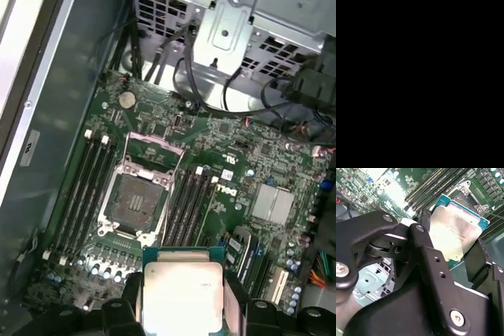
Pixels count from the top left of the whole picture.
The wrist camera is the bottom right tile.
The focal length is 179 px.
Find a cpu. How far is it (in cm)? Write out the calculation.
Position in the image: (456, 232)
Edge pixels: (430, 218), (473, 244)
Size in the image = sqrt((473 - 430)^2 + (244 - 218)^2) = 50 px
Real size ≈ 4.3 cm
Depth = focal length * real size / size in the image = 179 * 4.3 / 50 = 15.4 cm
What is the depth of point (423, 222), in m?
0.13
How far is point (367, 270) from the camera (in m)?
0.31
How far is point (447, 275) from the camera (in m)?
0.09
